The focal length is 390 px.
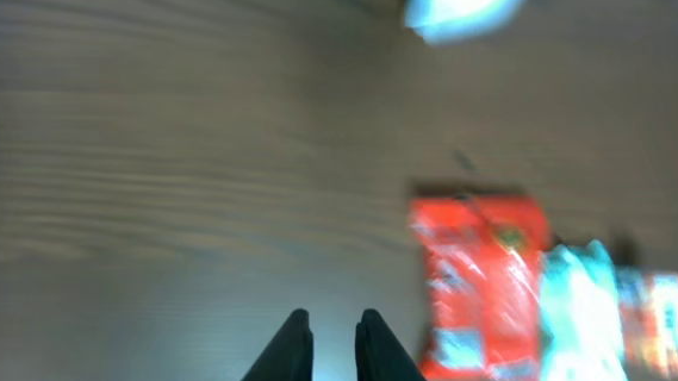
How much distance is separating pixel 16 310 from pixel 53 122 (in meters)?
0.16

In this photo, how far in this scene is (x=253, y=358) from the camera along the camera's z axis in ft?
1.07

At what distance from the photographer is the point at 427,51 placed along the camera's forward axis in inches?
14.30

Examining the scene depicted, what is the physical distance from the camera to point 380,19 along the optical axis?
36.1 cm

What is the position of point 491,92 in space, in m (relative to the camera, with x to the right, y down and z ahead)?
(0.144, -0.093, 0.367)

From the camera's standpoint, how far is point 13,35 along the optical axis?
32.5cm

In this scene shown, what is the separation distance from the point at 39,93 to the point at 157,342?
0.23 meters

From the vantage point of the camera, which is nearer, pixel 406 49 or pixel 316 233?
pixel 316 233

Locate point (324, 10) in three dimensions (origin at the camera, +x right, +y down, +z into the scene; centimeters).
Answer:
(-1.3, -16.6, 35.6)

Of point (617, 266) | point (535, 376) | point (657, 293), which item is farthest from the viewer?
point (617, 266)

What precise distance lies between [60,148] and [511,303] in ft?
1.33

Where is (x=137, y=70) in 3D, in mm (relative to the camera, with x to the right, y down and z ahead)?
(-177, -105, 334)

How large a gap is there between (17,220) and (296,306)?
24.4 cm

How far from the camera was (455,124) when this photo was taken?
0.36 meters

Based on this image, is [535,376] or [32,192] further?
[535,376]

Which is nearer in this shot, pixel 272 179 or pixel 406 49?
pixel 272 179

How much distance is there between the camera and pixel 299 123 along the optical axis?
346 mm

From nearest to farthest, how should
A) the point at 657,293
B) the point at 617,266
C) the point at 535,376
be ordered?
the point at 657,293 → the point at 535,376 → the point at 617,266

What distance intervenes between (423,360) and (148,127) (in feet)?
1.03

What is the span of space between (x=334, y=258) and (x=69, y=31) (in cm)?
30.5

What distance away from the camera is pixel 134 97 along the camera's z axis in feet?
1.09

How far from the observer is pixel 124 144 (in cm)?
32.8

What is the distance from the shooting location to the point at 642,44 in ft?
1.27
